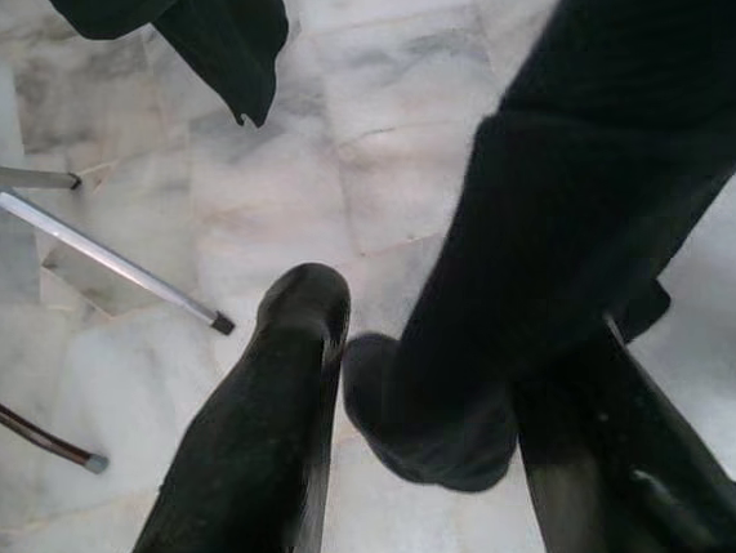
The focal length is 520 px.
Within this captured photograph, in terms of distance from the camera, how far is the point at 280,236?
0.852 meters

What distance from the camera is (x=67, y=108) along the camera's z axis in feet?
3.519

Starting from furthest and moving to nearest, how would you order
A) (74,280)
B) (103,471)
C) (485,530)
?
1. (74,280)
2. (103,471)
3. (485,530)

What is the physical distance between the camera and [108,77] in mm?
1066

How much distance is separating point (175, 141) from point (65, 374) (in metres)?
0.453

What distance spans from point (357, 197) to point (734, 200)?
21.05 inches

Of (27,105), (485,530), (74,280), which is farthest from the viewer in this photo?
(27,105)

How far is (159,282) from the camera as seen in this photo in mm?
760

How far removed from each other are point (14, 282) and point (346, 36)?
0.754 m

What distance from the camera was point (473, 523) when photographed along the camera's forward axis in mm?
653

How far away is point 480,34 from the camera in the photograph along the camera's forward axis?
33.85 inches

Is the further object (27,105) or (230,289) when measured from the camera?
(27,105)

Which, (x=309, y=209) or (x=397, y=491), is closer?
(x=397, y=491)

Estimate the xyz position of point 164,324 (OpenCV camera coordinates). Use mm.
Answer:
(-336, 79, 861)

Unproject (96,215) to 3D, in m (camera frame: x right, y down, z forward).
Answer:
(-0.503, -0.112, 0.967)

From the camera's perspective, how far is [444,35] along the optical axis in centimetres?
87.7

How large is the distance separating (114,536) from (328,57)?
861 mm

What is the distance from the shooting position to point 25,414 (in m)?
0.880

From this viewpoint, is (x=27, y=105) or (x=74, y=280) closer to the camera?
(x=74, y=280)

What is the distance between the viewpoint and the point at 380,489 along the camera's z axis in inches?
27.72

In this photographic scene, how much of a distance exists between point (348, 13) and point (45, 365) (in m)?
0.818

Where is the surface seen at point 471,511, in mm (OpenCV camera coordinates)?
(133, 303, 659)

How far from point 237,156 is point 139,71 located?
12.95 inches
